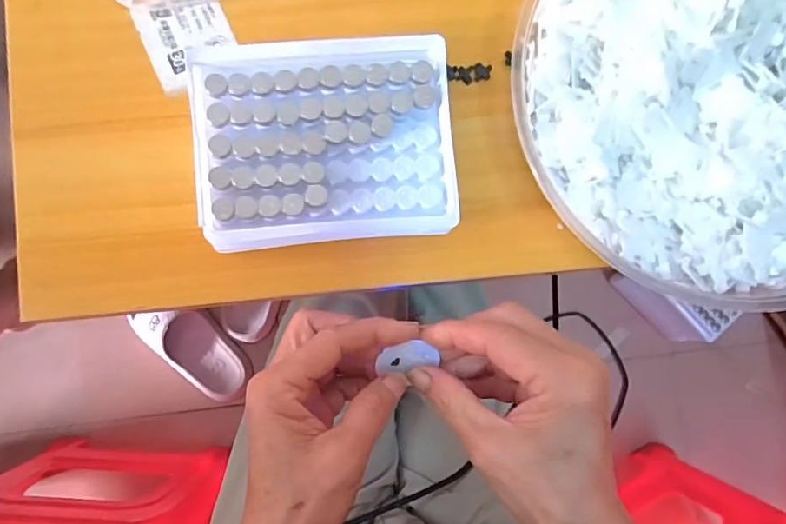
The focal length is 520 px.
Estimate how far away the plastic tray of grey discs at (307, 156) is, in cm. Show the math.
Edge pixels: (192, 143), (453, 144)
Real size ≈ 13.8 cm
Apparent size = √((453 - 192)² + (144 - 143)²) = 261 px
Distance from the camera = focal length × real size / apparent size = 520 × 13.8 / 261 = 27.5 cm
